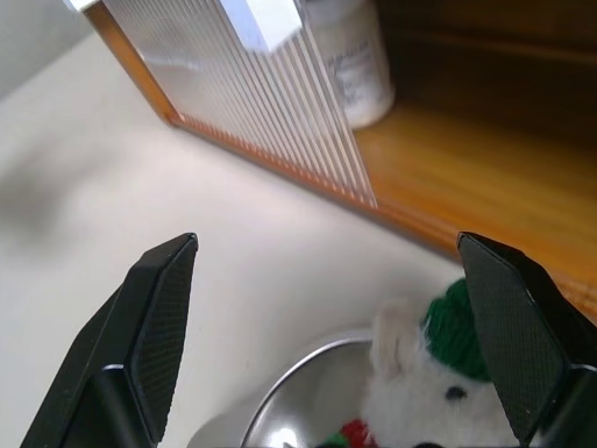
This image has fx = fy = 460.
Find out if the surface at column 359, row 33 is farther than 50 cm from the camera
no

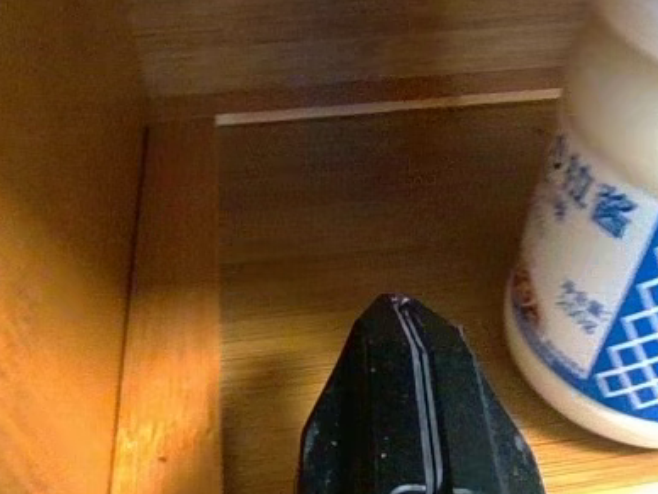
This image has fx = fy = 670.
Find out if the surface at column 136, row 4 is farther than 50 cm from the camera
no

